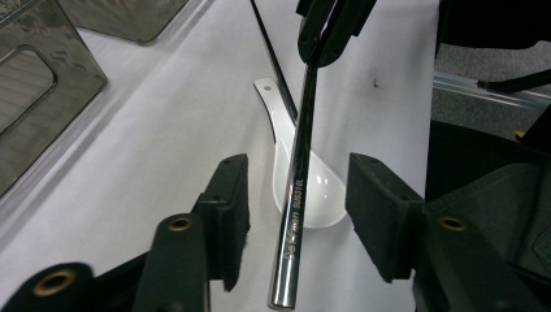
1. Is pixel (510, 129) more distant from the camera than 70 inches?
Nope.
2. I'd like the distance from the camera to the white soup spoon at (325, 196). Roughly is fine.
6 inches.
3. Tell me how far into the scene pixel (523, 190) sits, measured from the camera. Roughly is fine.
9 inches.
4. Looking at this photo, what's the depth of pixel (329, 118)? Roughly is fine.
8 inches.
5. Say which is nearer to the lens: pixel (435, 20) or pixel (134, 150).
Pixel (134, 150).
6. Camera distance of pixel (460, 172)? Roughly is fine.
10 inches.
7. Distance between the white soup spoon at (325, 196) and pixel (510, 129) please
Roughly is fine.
45 inches.
